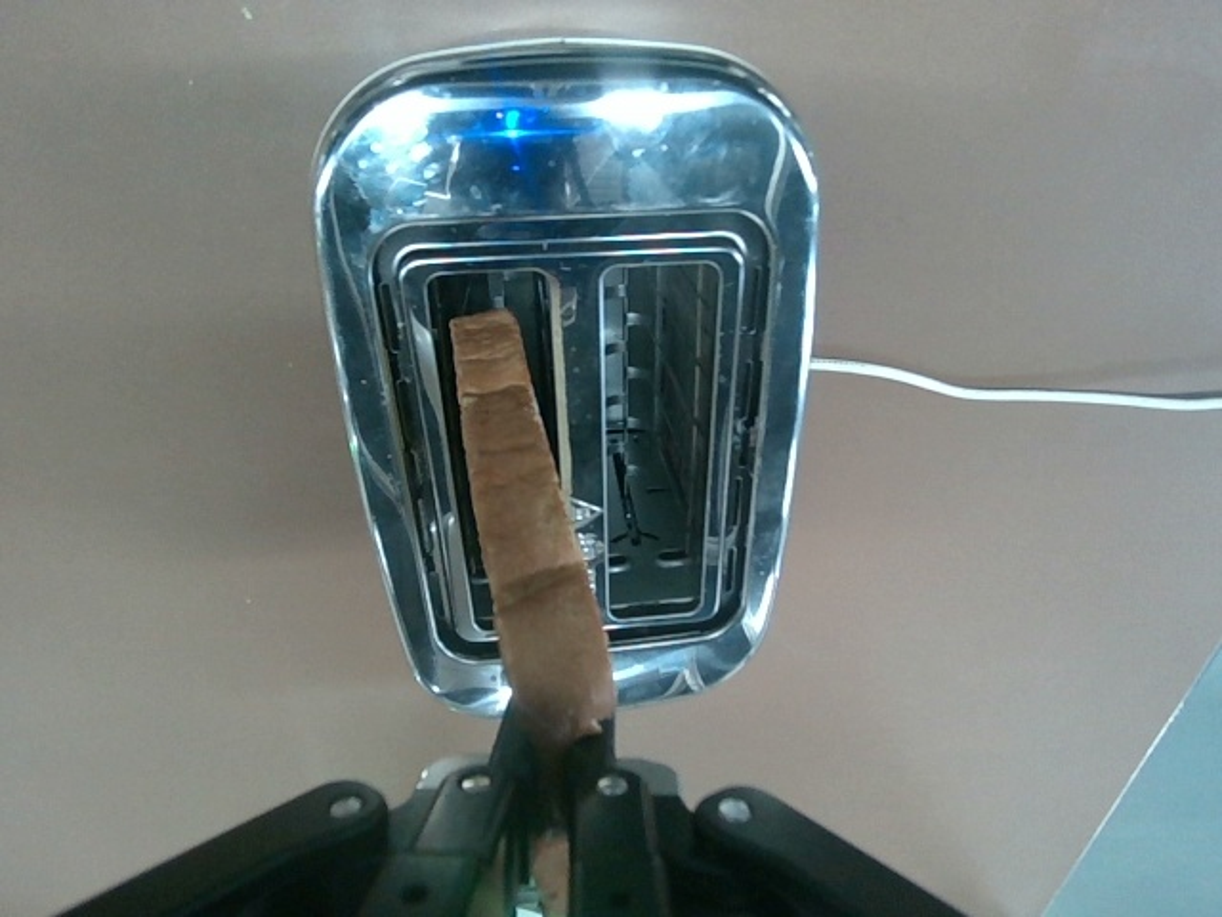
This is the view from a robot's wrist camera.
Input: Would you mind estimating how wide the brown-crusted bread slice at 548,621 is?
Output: 2.0 cm
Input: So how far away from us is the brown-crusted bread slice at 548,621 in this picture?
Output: 14.6 cm
